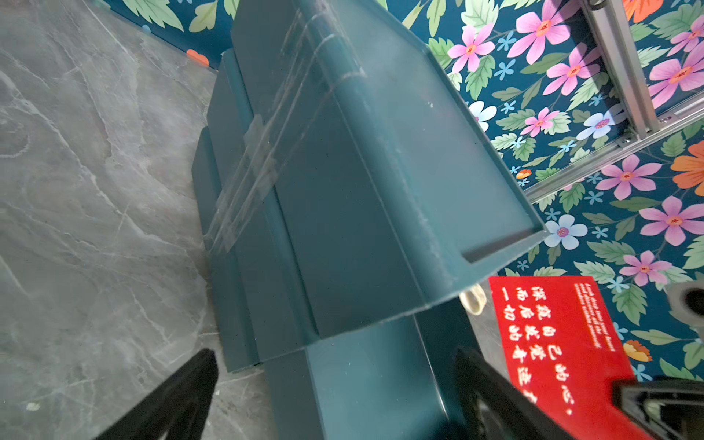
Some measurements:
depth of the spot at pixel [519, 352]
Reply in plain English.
The camera is 18.4 cm from the spot at pixel [519, 352].
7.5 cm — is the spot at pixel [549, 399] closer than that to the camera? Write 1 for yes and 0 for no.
0
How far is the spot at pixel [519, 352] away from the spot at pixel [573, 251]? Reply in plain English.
It comes to 64.7 cm.
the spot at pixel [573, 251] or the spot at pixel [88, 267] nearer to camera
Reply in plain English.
Should be the spot at pixel [88, 267].
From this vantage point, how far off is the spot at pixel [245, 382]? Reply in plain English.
Roughly 22.4 cm.
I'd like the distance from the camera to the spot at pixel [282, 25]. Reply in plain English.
14.7 cm from the camera.
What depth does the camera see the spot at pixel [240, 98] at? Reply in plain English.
I'd say 19.0 cm.
